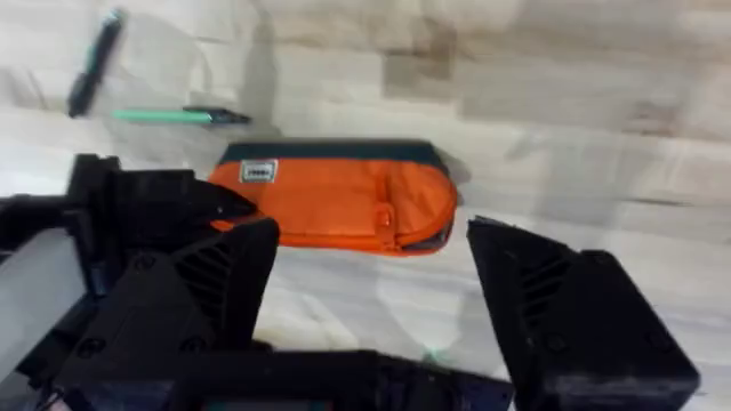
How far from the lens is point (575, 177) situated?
353 millimetres

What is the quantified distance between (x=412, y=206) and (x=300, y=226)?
0.09m

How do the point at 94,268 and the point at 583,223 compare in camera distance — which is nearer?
the point at 94,268

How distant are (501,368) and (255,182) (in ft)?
1.20

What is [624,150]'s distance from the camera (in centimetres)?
33.2

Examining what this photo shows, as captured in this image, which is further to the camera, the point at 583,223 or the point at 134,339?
the point at 583,223

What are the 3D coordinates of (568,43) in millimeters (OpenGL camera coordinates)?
(143, 113, -302)

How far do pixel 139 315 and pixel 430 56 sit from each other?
0.28 metres

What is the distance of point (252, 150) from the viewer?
1.285 ft

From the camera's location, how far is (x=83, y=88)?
41.9 centimetres

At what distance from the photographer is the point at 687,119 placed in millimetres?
309

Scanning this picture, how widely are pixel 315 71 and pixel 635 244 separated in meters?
0.32

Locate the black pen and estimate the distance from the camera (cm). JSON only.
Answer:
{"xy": [94, 63], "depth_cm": 40.3}

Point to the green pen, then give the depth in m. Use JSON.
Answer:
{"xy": [177, 117], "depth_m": 0.408}

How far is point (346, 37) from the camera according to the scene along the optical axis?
337 millimetres

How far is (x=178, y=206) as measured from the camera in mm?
307

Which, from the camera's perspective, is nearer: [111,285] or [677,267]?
[111,285]

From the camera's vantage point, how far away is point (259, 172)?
374 millimetres

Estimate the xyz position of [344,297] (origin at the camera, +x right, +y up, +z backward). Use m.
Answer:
(-0.031, -0.117, -0.500)
